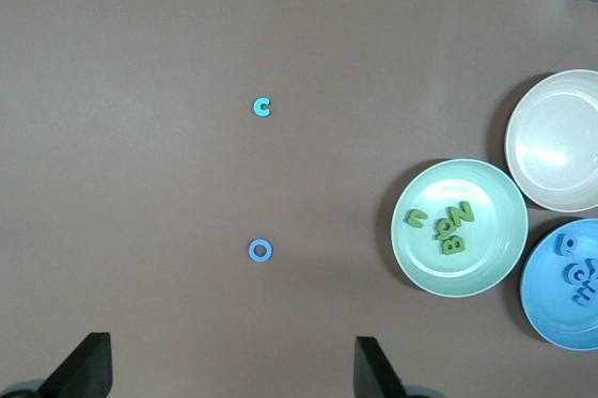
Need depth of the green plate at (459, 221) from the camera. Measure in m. 0.593 meters from the camera.
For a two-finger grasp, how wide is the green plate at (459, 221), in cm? Something like 19.4 centimeters.
